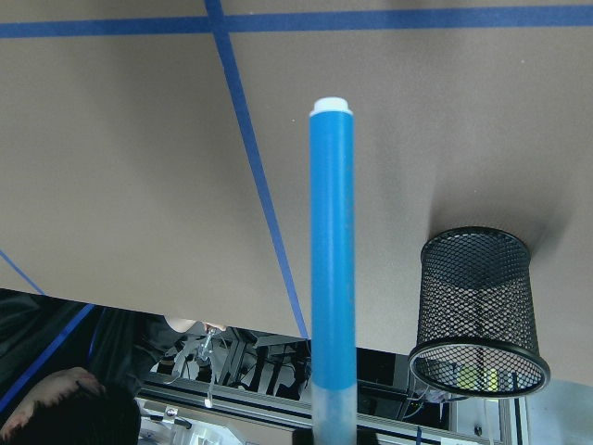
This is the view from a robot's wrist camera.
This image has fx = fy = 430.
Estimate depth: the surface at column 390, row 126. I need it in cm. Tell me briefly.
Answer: The estimated depth of the surface at column 390, row 126 from the camera is 27.4cm.
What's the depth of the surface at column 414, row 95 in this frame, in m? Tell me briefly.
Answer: The surface at column 414, row 95 has a depth from the camera of 0.253m.
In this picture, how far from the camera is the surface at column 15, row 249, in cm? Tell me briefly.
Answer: Along the camera's viewing axis, the surface at column 15, row 249 is 55.5cm out.
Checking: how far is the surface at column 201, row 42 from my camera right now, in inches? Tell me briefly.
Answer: The surface at column 201, row 42 sits 10.2in from the camera.
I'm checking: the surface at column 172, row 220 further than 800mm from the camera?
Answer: No
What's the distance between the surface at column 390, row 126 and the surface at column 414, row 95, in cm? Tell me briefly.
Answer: Straight-line distance, the surface at column 390, row 126 to the surface at column 414, row 95: 2.7cm.
